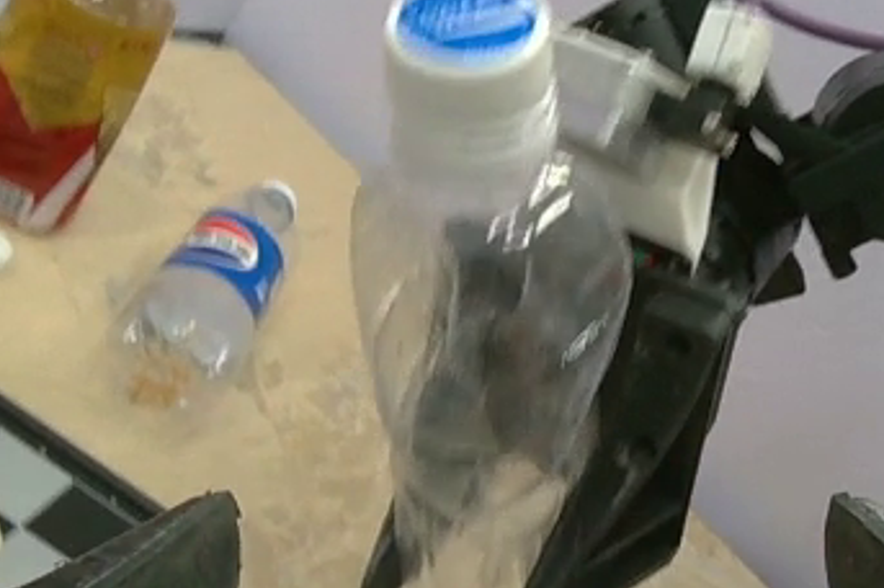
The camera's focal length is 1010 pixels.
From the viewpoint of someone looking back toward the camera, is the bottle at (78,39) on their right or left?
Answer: right
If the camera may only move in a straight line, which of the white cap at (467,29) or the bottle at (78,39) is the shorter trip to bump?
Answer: the white cap
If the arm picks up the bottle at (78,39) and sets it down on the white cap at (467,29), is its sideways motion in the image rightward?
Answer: yes
